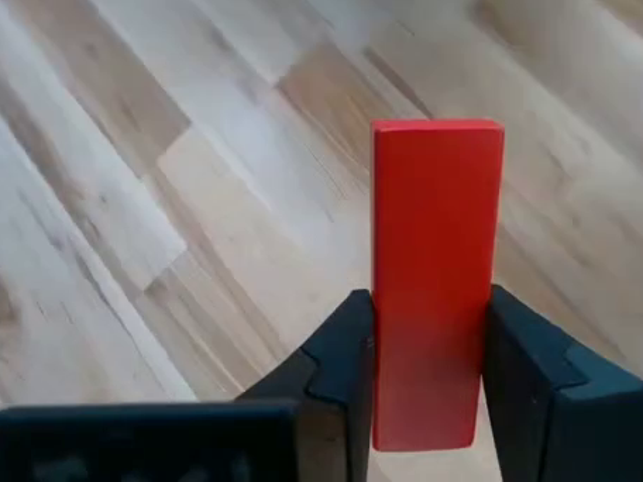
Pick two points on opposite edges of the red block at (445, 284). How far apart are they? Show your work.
Real size ≈ 2.4 cm
Edge pixels: (372, 284), (489, 285)
Size in pixels = sqrt((489 - 372)^2 + (285 - 284)^2) = 117 px
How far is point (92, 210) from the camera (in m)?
0.252
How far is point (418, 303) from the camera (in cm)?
9.3
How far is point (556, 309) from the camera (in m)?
0.198
